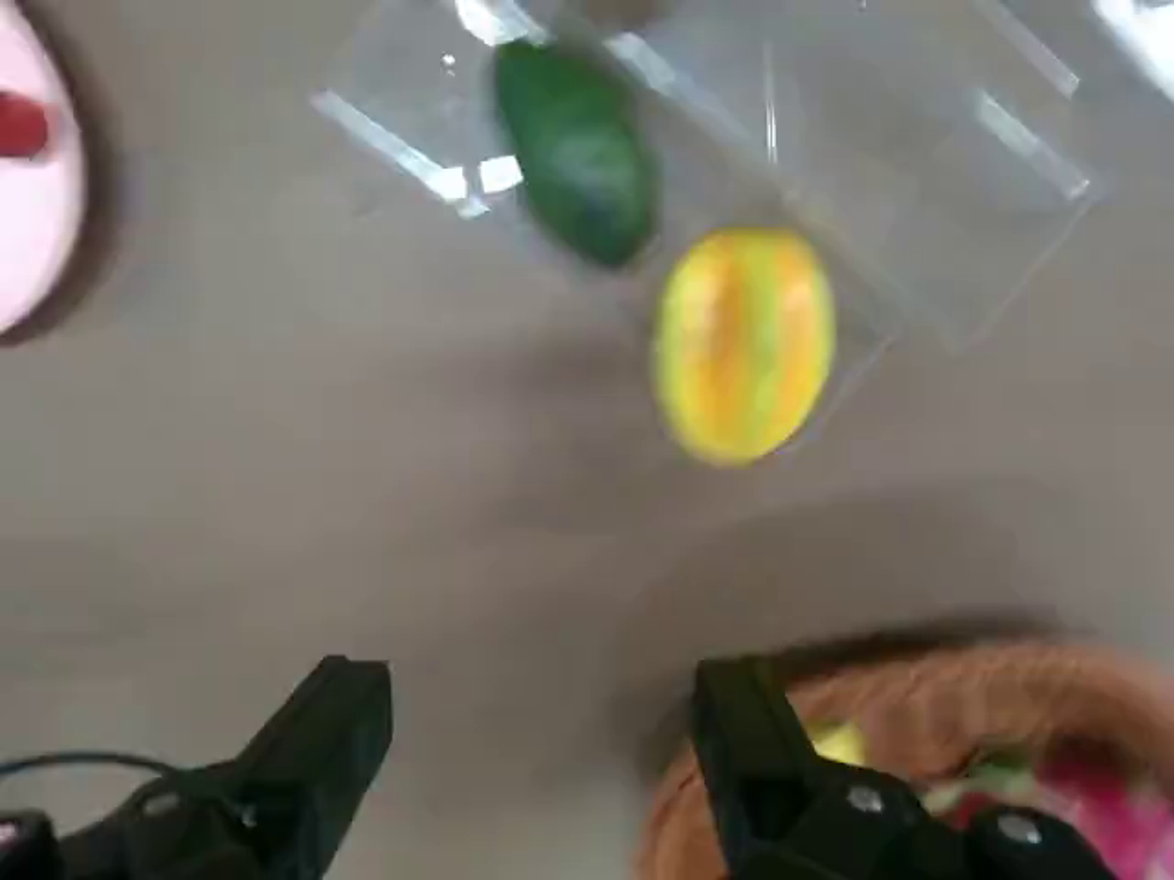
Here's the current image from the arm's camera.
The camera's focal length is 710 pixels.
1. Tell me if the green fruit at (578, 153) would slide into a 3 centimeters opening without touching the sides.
No.
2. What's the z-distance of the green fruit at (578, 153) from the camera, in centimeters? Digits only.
27.5
